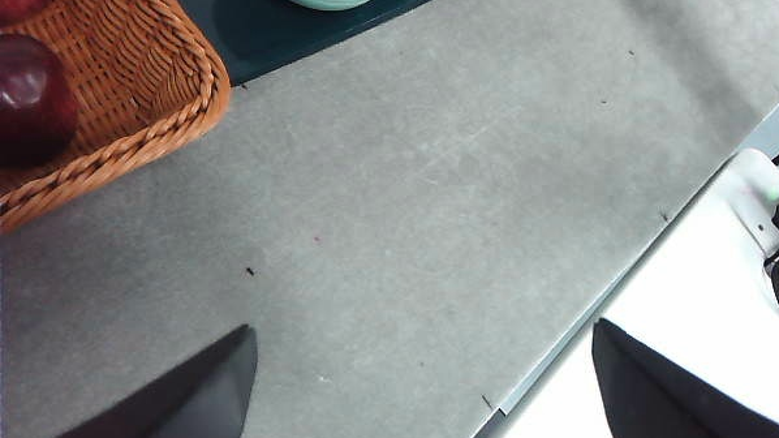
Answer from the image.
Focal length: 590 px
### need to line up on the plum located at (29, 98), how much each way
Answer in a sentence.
The offset is 182 mm left and 18 mm up.

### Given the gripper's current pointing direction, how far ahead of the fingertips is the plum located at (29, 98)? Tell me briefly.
164 mm from the fingertips.

